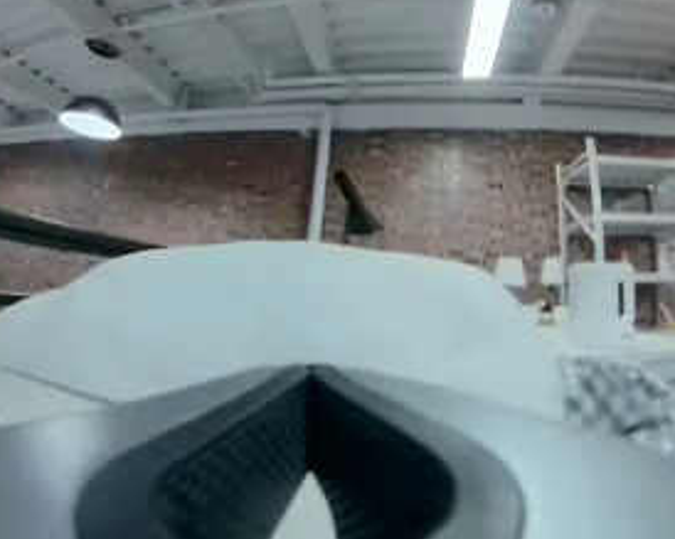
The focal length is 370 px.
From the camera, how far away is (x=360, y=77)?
280.5 cm

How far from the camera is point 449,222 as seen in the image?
3.117m

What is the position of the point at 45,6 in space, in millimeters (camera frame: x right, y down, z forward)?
(-2252, -1911, 1891)

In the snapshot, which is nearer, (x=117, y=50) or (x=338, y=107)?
(x=117, y=50)

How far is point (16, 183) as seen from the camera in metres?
4.232

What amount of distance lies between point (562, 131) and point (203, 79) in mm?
3724

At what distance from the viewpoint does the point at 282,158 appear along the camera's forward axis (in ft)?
11.357

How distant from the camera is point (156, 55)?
3.110 metres

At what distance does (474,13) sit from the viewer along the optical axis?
65.04 inches

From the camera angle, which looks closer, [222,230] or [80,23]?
[80,23]

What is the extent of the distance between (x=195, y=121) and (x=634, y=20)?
4257mm

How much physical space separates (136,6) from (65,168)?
2.691 meters

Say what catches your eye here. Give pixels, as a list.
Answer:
- pillow (254, 301)

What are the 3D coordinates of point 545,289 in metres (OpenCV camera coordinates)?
(1.709, 0.211, 2.928)

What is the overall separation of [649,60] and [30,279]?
710.9cm

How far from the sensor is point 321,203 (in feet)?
10.557

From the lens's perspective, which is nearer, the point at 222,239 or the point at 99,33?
the point at 99,33

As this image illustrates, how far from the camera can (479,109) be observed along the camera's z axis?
10.155ft
